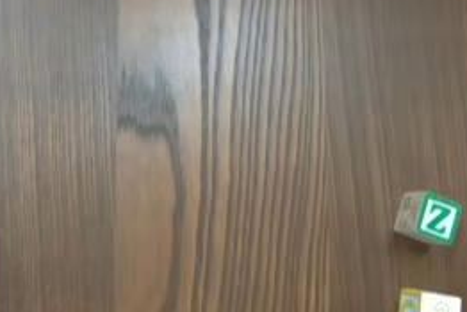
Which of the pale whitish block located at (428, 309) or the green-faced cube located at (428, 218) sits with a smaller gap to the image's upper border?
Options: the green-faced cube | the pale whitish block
the green-faced cube

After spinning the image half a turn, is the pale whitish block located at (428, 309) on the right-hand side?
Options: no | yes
no

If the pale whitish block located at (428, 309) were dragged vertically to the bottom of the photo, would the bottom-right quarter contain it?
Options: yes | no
yes

